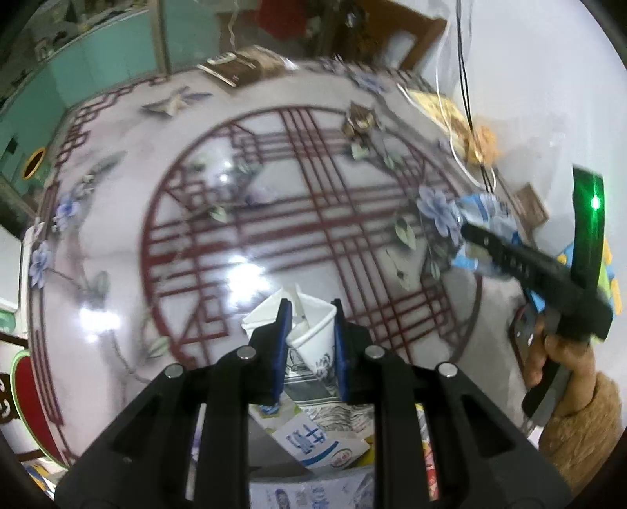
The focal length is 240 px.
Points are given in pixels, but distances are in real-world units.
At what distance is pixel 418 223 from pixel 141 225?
33.2 centimetres

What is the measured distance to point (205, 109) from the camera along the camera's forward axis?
12.03 inches

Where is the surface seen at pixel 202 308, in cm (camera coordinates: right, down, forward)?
(-10.1, 5.8, 20.1)

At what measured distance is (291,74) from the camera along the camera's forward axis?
38.3 centimetres

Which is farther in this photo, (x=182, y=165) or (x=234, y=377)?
(x=182, y=165)

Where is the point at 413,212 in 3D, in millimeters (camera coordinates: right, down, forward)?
(131, -43, 292)

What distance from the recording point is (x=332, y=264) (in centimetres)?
24.3

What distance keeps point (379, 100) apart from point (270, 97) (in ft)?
0.693

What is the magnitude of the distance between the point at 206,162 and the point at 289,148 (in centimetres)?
10.7

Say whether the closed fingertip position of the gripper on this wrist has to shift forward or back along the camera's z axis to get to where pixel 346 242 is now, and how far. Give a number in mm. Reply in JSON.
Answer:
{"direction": "forward", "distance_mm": 125}

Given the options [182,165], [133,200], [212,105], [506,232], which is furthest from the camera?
[212,105]

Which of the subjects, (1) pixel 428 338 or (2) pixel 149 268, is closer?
(2) pixel 149 268

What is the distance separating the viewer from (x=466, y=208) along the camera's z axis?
0.213 m

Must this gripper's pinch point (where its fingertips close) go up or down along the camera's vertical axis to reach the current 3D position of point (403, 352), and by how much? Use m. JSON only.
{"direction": "down", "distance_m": 0.075}

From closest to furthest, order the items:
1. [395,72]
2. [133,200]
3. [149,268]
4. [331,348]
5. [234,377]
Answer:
[234,377] → [331,348] → [149,268] → [133,200] → [395,72]

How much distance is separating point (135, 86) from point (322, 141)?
425 mm

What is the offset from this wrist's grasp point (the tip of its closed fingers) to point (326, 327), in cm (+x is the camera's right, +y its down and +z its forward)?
(0.6, -0.1, -3.4)

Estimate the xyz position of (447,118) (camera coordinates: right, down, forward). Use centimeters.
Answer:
(30.5, -28.6, 42.6)

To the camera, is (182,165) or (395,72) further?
(395,72)

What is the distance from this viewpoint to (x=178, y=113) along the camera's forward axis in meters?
0.294

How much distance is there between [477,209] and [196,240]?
29.1 cm

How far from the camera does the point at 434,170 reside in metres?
0.339

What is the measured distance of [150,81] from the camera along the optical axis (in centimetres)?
32.4

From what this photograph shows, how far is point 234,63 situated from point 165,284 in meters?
0.385

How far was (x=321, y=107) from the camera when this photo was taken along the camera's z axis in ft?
1.144

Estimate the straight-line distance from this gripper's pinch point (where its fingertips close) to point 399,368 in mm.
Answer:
69

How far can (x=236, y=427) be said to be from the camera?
4.4 centimetres
